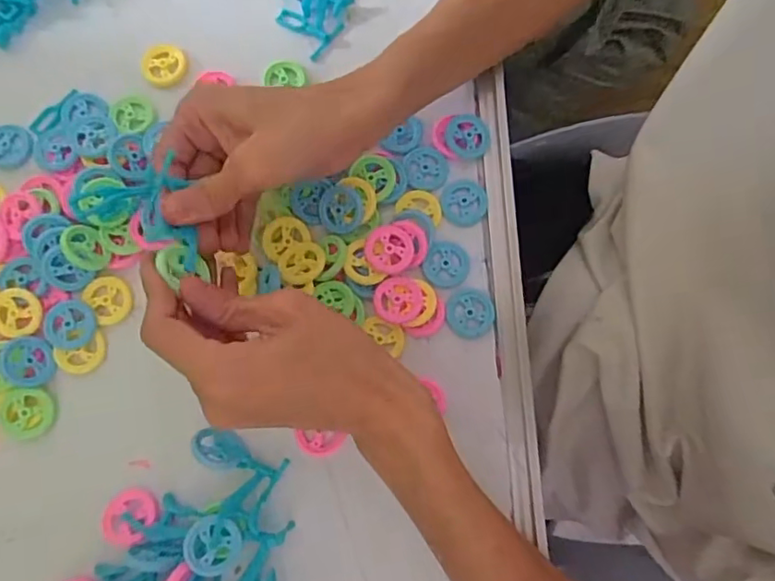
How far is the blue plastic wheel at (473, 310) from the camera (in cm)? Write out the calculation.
Endpoints: (470, 288), (470, 339)
Actual size ≈ 3.2 cm
Size in pixels = 339 - 288 = 51 px
Focal length ≈ 570 px
Distance from the camera = focal length × actual size / size in pixels = 570 × 3.2 / 51 = 35.8 cm
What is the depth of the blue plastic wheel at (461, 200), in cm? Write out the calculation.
Endpoints: (440, 202), (487, 202)
Actual size ≈ 3.0 cm
Size in pixels = 487 - 440 = 47 px
Distance from the camera = focal length × actual size / size in pixels = 570 × 3.0 / 47 = 36.4 cm
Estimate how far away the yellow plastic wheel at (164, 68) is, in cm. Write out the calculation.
Endpoints: (140, 66), (188, 66)
Actual size ≈ 3.2 cm
Size in pixels = 188 - 140 = 48 px
Distance from the camera = focal length × actual size / size in pixels = 570 × 3.2 / 48 = 38.0 cm
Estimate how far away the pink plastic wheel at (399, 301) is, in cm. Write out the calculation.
Endpoints: (373, 301), (425, 302)
Actual size ≈ 3.2 cm
Size in pixels = √((425 - 373)² + (302 - 301)²) = 52 px
Distance from the camera = focal length × actual size / size in pixels = 570 × 3.2 / 52 = 35.1 cm
